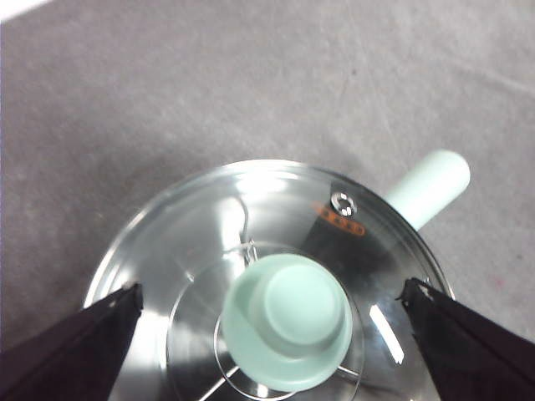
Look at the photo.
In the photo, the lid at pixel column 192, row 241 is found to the left of the gripper.
